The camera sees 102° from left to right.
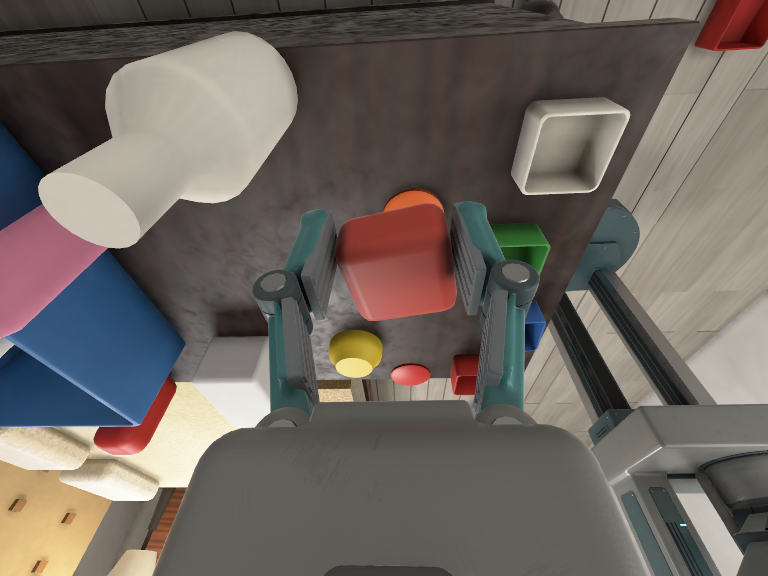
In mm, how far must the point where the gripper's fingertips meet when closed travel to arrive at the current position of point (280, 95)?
251

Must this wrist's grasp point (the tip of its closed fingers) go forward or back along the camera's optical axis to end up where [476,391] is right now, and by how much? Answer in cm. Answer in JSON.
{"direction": "back", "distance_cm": 4.3}

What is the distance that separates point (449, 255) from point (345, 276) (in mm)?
46

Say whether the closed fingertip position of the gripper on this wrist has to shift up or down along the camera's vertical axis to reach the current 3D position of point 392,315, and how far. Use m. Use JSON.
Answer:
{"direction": "down", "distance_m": 0.032}

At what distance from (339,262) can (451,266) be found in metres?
0.048

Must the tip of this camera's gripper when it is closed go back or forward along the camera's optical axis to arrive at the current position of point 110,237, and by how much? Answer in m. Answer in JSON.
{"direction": "forward", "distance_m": 0.035}

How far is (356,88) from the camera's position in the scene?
344 mm

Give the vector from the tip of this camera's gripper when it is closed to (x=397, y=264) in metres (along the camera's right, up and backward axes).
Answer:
(0.002, -0.009, 0.006)

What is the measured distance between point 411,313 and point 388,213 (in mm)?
49

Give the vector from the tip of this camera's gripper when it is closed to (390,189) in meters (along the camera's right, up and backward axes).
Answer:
(0.005, 0.116, -0.291)

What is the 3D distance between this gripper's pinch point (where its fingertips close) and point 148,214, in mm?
139

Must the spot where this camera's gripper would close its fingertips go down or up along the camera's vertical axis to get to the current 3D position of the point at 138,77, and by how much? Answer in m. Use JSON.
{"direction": "up", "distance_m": 0.113}

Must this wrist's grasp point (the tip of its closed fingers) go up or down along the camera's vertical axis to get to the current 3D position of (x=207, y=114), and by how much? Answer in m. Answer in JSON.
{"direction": "up", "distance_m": 0.096}

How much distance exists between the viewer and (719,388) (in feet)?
6.575

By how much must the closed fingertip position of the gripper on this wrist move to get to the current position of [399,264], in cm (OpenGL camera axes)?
(0.2, -0.9, 0.6)

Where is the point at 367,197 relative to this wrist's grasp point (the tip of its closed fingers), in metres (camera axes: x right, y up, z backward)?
(-0.027, 0.108, -0.300)

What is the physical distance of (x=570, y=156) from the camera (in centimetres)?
38.8

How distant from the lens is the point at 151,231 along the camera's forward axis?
18.91 inches

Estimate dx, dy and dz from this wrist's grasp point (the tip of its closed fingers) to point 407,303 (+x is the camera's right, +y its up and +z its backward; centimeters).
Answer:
(0.7, -2.6, -1.1)

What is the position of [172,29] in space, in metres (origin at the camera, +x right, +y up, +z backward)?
(-0.529, 0.647, -0.780)
